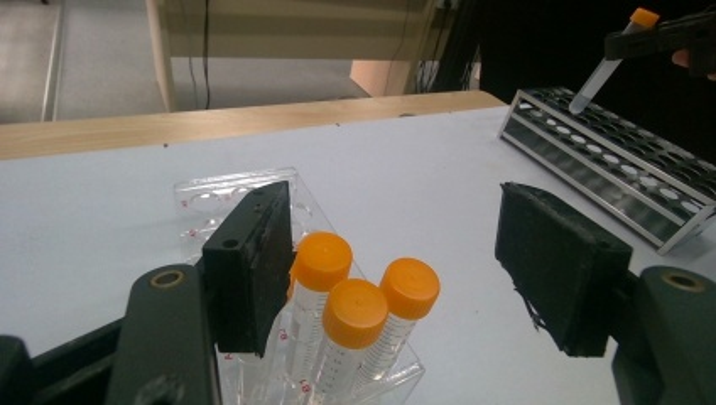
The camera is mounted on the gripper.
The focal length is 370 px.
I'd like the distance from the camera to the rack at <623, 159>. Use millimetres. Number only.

416

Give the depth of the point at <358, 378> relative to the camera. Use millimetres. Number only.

154

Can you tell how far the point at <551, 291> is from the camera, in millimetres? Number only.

83

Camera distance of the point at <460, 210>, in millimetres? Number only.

378

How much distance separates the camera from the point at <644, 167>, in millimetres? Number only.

378

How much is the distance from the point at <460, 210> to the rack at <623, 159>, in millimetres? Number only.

211

